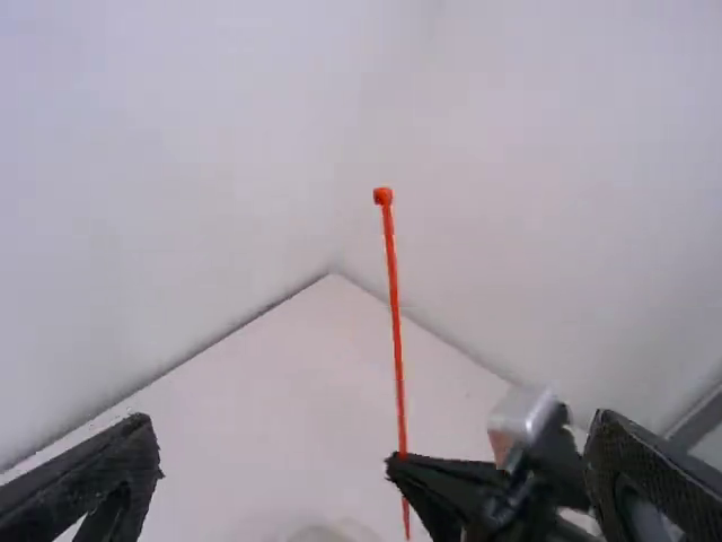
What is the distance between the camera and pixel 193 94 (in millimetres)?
439

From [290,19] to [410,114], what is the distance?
1.374ft

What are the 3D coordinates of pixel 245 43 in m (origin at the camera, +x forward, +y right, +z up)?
(0.463, -0.133, 0.246)

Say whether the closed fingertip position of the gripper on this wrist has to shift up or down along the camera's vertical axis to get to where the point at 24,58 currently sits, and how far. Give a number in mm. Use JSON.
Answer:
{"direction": "up", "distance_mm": 183}

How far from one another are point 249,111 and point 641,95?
627 mm

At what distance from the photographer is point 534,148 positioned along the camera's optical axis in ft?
2.66

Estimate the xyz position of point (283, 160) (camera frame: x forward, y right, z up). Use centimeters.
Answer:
(64.8, -12.8, 16.8)

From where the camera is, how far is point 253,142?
0.56 m

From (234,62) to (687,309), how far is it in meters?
0.84

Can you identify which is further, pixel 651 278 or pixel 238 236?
pixel 651 278

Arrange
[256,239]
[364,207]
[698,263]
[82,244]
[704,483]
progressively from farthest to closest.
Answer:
[364,207] > [698,263] > [256,239] > [82,244] > [704,483]

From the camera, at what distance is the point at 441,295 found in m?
0.99

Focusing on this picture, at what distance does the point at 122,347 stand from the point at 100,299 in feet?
0.31

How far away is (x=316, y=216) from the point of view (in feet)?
2.75

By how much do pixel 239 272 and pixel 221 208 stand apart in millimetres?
143

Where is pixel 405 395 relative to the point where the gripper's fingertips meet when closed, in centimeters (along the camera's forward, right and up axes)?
(71.0, 6.3, -18.5)

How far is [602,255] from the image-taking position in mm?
824

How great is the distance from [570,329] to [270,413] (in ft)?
2.01

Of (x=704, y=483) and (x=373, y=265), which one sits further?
(x=373, y=265)

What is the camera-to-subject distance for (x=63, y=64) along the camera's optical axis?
32.1 centimetres

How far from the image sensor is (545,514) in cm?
24.2

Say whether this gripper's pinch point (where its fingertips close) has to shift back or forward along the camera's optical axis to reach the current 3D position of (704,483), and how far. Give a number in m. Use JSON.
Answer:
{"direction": "back", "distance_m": 0.032}

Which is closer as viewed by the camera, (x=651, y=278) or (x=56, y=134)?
(x=56, y=134)

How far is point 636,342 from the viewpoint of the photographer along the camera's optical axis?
85.0 centimetres

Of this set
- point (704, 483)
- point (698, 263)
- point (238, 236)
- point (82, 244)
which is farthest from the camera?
point (698, 263)

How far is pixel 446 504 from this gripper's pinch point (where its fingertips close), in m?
0.21

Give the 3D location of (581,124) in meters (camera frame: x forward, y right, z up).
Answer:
(0.766, 0.369, 0.264)
